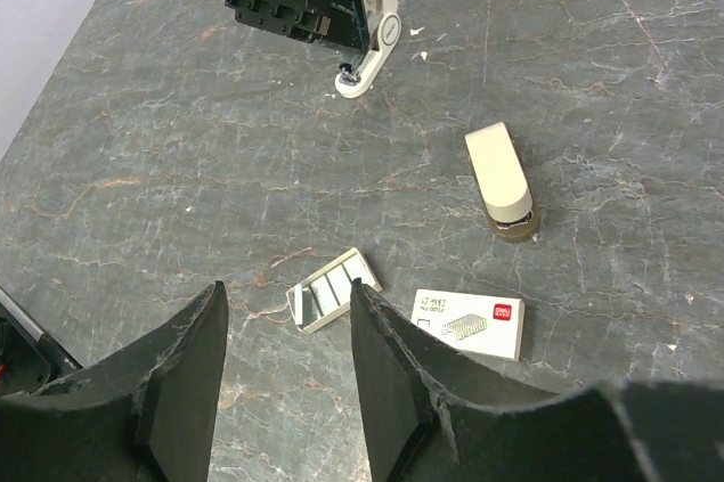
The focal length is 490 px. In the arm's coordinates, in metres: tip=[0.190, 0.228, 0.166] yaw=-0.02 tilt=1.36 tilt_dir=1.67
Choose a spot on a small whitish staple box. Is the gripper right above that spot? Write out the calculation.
Small whitish staple box: at (474, 321)
Where the gripper would land: (432, 374)
Gap right in the image ≈ 0.029 m
Gap up in the image ≈ 0.022 m
Image right, in the arm's axes = (cos(yaw), sin(yaw)) = (cos(-0.02), sin(-0.02)) = (1.000, -0.020)
Image up, in the arm's axes = (-sin(yaw), cos(yaw)) = (0.020, 1.000)
Move = gap right · image right + gap up · image up = 0.029 · (1.000, -0.020) + 0.022 · (0.020, 1.000) = (0.029, 0.021) m
Goal = tip + move = (0.190, 0.228) + (0.029, 0.021) = (0.219, 0.249) m
Distance to move = √(0.029² + 0.021²) = 0.036 m
Lined up (within 0.02 m)? 0.036 ≥ 0.02, so no
